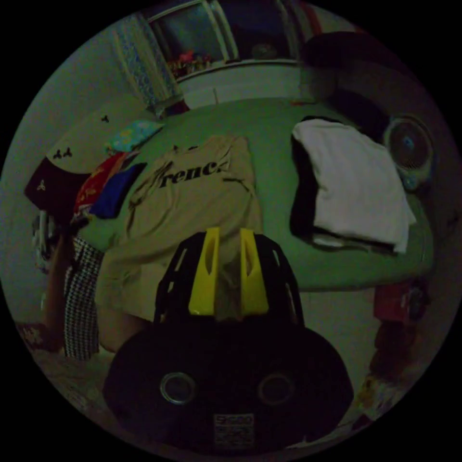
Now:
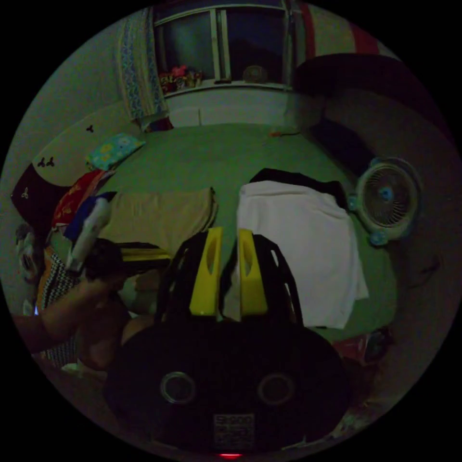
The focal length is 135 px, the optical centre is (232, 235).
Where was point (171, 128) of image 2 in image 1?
[187, 110]
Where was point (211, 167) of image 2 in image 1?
[248, 129]
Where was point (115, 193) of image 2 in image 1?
[145, 165]
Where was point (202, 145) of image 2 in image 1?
[228, 116]
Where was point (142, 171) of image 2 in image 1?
[171, 143]
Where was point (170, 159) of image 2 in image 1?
[198, 129]
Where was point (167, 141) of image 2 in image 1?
[188, 120]
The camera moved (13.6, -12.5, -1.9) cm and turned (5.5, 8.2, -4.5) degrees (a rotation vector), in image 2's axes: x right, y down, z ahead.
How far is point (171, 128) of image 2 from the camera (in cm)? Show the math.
Match in image 1: (187, 110)
Lens distortion: too large to triangulate
Depth ≈ 121.7 cm
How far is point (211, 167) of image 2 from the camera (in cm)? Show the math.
Match in image 1: (248, 129)
Lens distortion: too large to triangulate
Depth ≈ 61.1 cm
